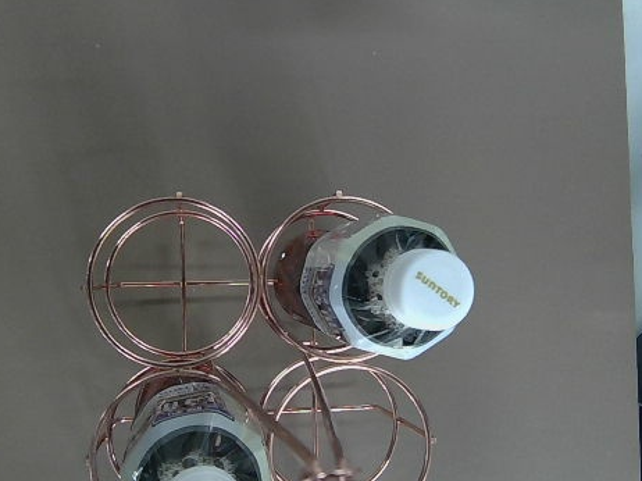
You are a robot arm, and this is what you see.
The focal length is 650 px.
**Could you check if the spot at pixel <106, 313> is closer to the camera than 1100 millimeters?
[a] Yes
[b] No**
a

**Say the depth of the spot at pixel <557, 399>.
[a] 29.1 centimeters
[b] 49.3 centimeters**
b

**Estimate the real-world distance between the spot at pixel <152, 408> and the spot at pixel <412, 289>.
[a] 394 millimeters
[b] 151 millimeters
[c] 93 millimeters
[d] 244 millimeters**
b

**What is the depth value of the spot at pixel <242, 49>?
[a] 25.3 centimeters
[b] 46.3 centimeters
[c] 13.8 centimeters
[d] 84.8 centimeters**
b

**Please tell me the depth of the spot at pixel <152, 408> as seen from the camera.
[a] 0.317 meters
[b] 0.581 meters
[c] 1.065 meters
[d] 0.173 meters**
a

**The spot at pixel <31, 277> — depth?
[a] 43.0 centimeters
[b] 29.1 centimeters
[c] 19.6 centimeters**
a

